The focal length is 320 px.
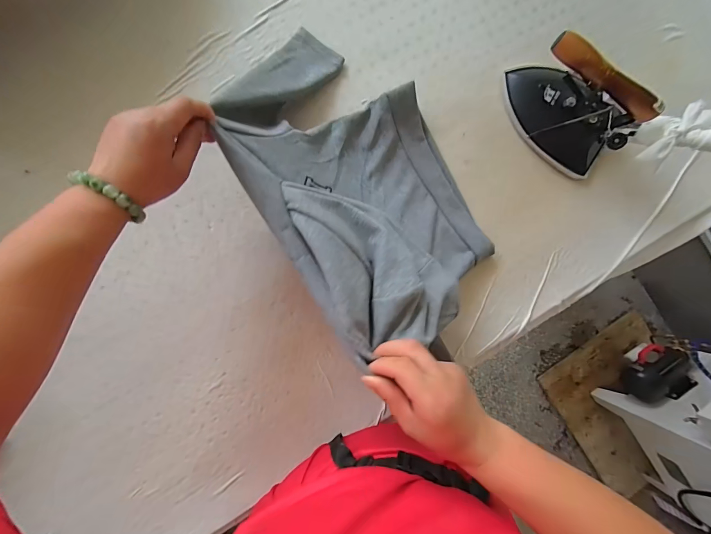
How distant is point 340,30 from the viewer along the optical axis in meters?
0.514

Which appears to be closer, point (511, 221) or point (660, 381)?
point (511, 221)

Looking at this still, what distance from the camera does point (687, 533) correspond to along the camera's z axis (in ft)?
4.306

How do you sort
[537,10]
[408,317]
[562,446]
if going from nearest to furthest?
1. [408,317]
2. [537,10]
3. [562,446]

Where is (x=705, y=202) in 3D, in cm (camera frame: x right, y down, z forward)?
(60.1, -11.0, 55.0)

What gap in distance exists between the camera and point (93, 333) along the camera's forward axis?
18.09 inches

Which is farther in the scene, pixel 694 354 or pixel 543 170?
pixel 694 354

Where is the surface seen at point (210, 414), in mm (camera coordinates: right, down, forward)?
(-218, 221, 479)

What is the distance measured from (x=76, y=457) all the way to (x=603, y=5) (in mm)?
1117

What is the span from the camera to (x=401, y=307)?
36.0 cm

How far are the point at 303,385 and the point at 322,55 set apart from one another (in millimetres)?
509

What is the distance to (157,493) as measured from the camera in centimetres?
47.1

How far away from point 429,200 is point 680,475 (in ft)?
4.969

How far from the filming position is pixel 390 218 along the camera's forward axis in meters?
0.459

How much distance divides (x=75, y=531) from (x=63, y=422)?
6.07 inches

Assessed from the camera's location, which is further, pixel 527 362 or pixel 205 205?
pixel 527 362

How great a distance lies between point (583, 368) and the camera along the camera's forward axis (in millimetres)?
1439

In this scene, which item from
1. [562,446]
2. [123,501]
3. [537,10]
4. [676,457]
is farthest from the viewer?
[562,446]

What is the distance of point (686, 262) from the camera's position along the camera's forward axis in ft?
4.126

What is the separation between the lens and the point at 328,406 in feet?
1.593

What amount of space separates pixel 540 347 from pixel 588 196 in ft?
3.643

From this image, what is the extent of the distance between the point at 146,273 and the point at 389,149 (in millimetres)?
409

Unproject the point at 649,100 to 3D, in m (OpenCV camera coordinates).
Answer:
(0.401, -0.226, 0.436)
